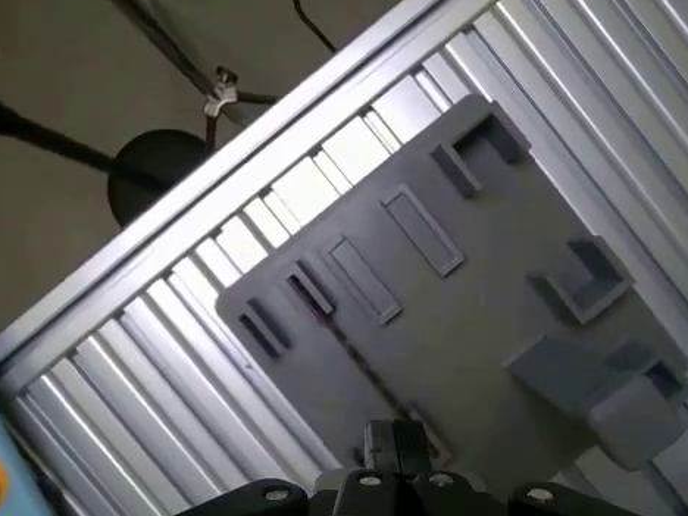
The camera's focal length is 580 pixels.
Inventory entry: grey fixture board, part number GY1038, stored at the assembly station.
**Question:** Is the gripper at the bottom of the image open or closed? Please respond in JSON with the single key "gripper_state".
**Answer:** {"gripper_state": "closed"}

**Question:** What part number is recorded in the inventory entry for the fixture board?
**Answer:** The recorded part number is GY1038.

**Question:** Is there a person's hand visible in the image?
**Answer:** No, there is no person's hand visible in the image.

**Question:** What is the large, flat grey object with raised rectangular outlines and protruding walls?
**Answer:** It appears to be a grey board or fixture with raised holders and slots.

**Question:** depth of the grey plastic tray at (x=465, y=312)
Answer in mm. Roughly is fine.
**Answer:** about 349 millimeters

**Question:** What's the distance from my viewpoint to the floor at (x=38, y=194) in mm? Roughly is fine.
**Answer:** about 1143 millimeters

